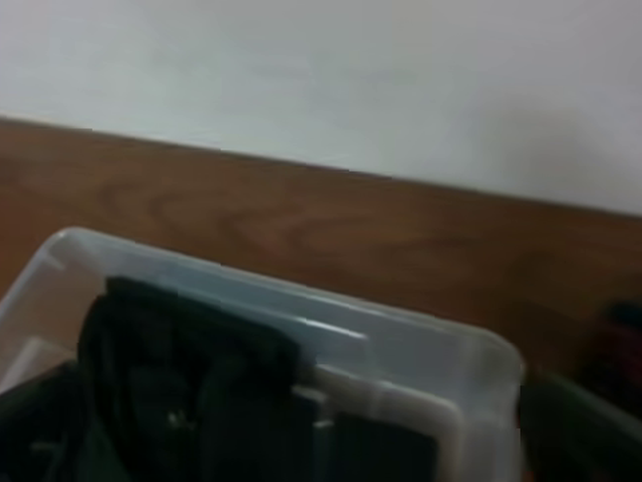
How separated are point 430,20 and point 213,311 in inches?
11.68

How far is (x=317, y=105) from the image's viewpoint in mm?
457

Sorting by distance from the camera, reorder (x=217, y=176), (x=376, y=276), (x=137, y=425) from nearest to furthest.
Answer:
(x=137, y=425), (x=376, y=276), (x=217, y=176)

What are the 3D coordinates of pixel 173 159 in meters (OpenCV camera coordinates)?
(-0.207, -0.113, 0.597)

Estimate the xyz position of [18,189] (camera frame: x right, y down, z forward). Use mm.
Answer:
(-448, -76, 618)

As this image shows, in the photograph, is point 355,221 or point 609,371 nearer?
point 609,371

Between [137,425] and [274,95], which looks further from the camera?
[274,95]

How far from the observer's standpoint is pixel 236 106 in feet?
1.631

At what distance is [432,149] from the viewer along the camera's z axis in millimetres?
461

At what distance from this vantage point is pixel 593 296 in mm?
405

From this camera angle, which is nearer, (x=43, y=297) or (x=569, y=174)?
(x=43, y=297)

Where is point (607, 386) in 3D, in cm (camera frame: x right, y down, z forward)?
(22.3, 11.3, 34.4)

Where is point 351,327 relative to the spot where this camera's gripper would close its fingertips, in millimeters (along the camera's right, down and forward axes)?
(26, 27, 217)

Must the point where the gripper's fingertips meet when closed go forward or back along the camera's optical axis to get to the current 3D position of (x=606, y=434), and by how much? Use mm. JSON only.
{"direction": "back", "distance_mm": 25}

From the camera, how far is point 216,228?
51.9cm

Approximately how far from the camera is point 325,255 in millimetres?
474

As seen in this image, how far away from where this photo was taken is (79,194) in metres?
0.589

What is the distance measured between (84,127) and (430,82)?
20.83 inches

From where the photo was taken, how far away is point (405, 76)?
39.7cm

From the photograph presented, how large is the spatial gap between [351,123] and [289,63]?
0.090 metres

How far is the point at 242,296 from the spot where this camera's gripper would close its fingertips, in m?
0.245

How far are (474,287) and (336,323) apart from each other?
0.178 meters

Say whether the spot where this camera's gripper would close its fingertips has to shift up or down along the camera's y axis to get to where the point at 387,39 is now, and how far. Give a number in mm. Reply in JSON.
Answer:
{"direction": "up", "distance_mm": 206}

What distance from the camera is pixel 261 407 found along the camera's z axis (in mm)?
330

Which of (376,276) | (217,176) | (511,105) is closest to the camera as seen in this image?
(511,105)

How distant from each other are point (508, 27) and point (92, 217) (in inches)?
20.33

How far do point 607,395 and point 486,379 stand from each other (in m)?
0.130
